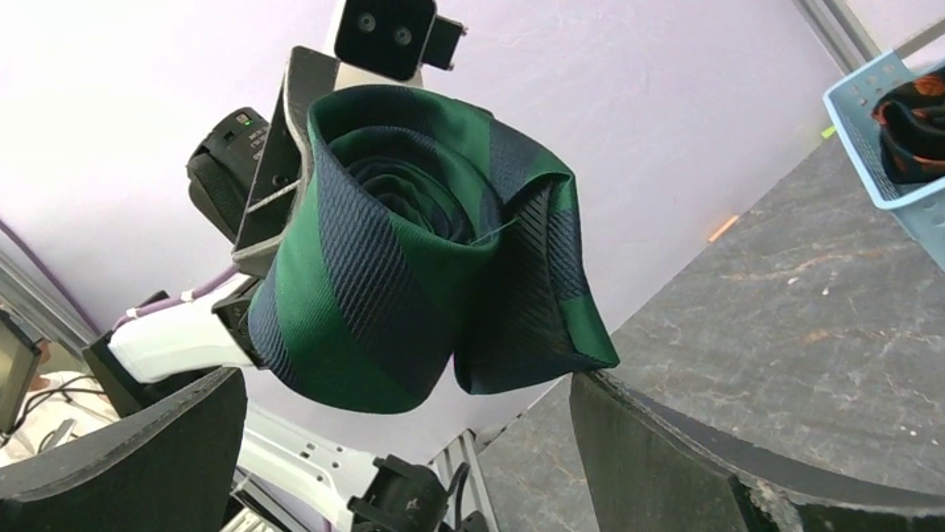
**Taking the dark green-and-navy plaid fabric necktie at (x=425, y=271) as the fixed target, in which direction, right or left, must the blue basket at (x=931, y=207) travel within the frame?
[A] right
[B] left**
[B] left

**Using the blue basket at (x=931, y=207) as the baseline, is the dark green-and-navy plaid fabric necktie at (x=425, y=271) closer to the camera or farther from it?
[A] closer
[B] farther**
[A] closer

